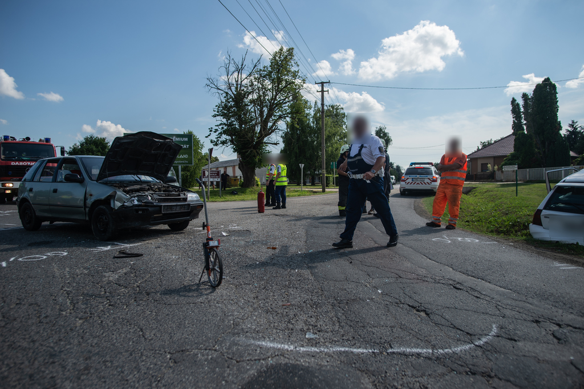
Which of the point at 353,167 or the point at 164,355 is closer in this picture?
the point at 164,355

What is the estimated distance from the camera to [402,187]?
59.2ft

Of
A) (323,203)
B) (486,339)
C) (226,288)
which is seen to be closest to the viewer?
(486,339)

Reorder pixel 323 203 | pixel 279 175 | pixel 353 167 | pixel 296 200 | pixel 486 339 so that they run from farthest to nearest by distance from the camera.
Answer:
pixel 296 200, pixel 323 203, pixel 279 175, pixel 353 167, pixel 486 339

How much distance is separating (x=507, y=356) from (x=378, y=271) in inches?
74.6

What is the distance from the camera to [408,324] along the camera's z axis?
2.59 meters

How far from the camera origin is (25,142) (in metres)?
15.0

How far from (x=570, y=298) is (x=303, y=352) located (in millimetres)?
2813

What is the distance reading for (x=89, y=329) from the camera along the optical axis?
250cm

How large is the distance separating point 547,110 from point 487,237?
33.0 metres

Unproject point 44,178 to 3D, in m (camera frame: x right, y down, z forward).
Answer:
(-5.63, -0.36, 7.07)

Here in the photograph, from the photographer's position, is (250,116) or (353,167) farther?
(250,116)

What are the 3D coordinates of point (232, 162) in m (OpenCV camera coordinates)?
(-13.15, -7.05, 69.19)

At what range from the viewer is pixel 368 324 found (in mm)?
2584

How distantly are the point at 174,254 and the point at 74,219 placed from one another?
2997mm

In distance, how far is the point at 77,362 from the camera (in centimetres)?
206

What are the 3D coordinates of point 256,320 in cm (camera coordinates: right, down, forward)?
(-30, 108, 266)

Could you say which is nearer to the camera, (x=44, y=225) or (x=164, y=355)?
(x=164, y=355)

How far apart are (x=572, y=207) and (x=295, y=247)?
4.45m

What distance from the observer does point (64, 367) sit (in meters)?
2.00

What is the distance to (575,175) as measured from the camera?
17.9 ft

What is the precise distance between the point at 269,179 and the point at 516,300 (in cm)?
940

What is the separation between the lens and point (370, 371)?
6.51 ft
